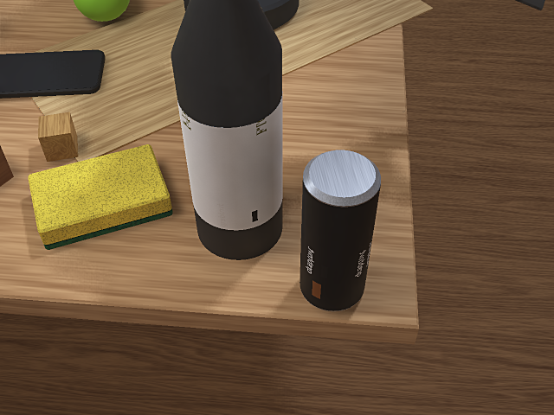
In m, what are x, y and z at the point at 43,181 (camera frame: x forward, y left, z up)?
(0.602, 0.209, 0.024)

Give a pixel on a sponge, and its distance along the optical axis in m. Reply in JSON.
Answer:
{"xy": [99, 196], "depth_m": 0.589}

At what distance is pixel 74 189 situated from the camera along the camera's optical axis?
59.4 cm

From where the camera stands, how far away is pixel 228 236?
55.1 cm

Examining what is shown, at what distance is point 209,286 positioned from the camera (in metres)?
0.556

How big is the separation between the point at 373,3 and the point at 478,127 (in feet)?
4.333

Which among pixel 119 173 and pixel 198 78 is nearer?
pixel 198 78

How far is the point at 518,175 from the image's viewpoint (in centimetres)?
192.1

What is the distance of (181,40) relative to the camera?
439 millimetres

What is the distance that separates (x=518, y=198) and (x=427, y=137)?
330 millimetres

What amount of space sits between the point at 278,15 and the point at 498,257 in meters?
1.156

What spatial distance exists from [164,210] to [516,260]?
1336 mm

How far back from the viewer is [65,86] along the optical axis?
0.716 meters

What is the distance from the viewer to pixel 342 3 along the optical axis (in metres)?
0.836

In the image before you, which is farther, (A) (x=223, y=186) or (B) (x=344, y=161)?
(A) (x=223, y=186)

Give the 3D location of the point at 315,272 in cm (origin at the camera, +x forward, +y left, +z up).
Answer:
(50.4, -2.9, -4.9)

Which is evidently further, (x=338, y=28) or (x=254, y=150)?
(x=338, y=28)

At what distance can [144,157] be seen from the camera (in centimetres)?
62.1
